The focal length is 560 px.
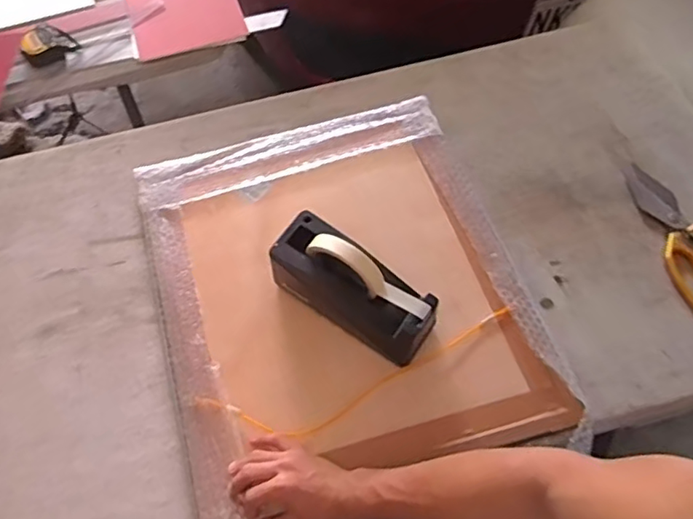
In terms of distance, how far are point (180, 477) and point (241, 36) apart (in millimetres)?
735

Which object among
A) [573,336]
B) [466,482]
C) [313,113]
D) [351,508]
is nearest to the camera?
[466,482]

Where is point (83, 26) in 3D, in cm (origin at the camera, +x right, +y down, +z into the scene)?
(-49.0, -43.3, 97.9)

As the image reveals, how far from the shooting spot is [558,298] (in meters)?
0.772

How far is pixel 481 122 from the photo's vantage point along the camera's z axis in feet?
2.951

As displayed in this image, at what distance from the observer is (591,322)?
76.1 centimetres

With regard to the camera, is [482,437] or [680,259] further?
[680,259]

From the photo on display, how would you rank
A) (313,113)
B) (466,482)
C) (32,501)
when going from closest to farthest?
(466,482) < (32,501) < (313,113)

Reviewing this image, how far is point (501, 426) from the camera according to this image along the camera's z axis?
0.681 m

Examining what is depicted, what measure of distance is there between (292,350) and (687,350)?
1.599 feet

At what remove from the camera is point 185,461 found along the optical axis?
2.119ft

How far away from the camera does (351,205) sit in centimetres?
81.2

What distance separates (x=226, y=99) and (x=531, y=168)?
1333 millimetres

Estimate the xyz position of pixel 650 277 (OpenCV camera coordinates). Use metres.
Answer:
(0.395, 0.022, 0.800)

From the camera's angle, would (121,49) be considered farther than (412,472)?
Yes

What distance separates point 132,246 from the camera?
0.776 m

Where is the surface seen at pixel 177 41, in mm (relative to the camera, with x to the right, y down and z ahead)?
(-306, -395, 973)

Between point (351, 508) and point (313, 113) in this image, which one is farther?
point (313, 113)

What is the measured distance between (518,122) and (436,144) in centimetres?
14.5

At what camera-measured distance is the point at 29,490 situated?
2.103 ft

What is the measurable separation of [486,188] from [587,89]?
272 millimetres

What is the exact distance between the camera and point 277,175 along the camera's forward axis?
824 mm

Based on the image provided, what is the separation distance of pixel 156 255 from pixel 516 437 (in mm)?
508
